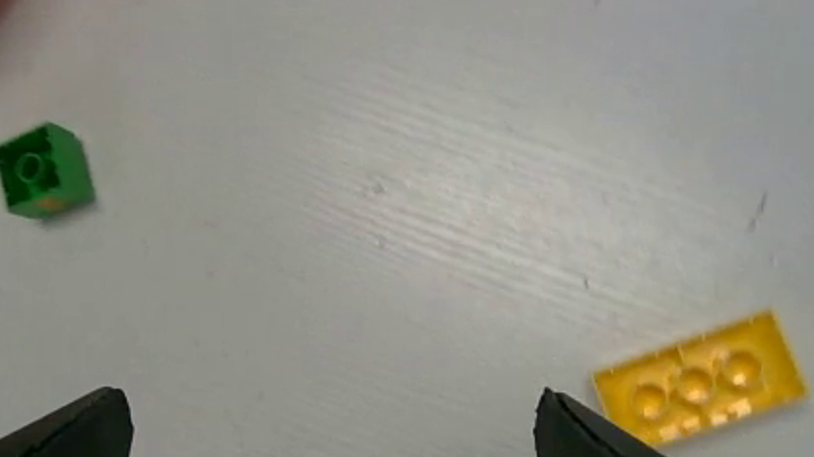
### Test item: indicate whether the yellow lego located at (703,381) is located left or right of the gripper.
Right

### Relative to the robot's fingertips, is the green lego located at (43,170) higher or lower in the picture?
Higher

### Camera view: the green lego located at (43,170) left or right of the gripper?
Left

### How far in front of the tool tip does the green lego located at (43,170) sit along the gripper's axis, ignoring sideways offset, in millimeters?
Around 181 millimeters

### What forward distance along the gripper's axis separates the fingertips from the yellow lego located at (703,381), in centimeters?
Around 6.6 centimeters

